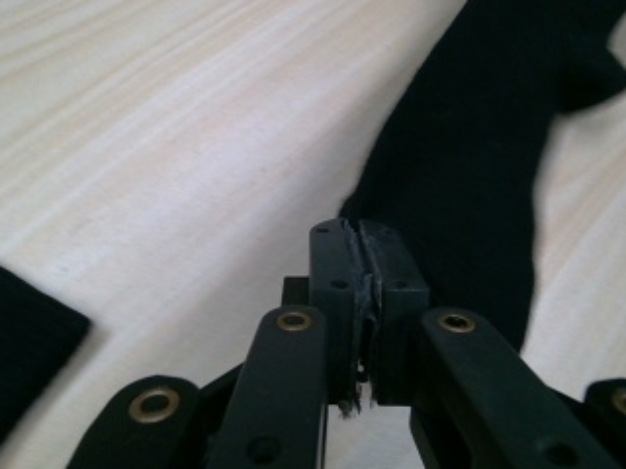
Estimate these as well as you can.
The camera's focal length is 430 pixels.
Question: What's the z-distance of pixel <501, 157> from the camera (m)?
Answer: 0.181 meters

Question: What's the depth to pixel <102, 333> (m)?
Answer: 0.135 meters

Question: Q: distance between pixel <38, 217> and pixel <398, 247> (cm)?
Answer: 12.5 centimeters

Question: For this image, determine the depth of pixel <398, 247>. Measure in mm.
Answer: 95 millimeters

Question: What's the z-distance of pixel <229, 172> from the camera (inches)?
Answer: 6.4 inches

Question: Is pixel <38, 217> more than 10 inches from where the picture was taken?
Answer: no

